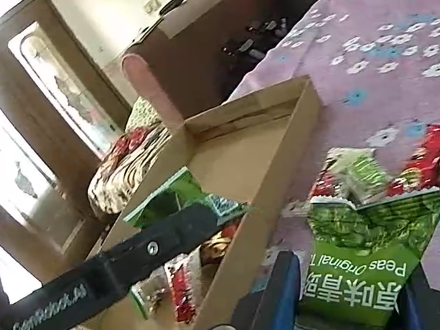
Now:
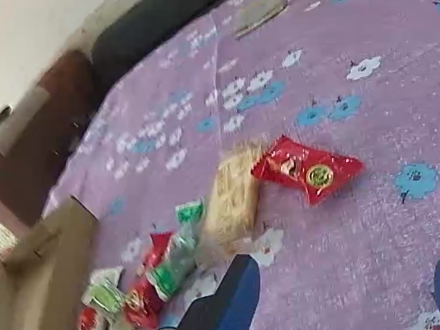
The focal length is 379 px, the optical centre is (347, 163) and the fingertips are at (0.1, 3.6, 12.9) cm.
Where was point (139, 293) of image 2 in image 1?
[418, 172]
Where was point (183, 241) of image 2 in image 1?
out of view
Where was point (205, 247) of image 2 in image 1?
out of view
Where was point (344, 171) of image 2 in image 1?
out of view
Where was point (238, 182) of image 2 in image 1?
out of view
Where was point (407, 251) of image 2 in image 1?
out of view
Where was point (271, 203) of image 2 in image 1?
out of view
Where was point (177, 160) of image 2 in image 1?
[438, 70]
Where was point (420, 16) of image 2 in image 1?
out of view
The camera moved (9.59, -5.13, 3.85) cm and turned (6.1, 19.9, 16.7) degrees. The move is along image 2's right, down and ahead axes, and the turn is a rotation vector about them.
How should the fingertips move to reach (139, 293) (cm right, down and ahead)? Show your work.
In image 1: (418, 172)
Lens distortion: too large to triangulate
Depth by eye ≈ 19.9 cm
Right of the camera ≈ -12.9 cm
Down from the camera ≈ 8.1 cm
From the fingertips = (right, down, depth) - fingertips = (-12.9, 8.1, 19.9) - (0.1, 3.6, 12.9) = (-13.0, 4.5, 7.0) cm
Between the fingers? no
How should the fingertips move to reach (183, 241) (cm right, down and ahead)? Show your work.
In image 1: out of view, so can't triangulate
Depth by eye ≈ 21.3 cm
Right of the camera ≈ -10.1 cm
Down from the camera ≈ 4.8 cm
From the fingertips = (right, down, depth) - fingertips = (-10.1, 4.8, 21.3) - (0.1, 3.6, 12.9) = (-10.2, 1.2, 8.4) cm
Between the fingers? no
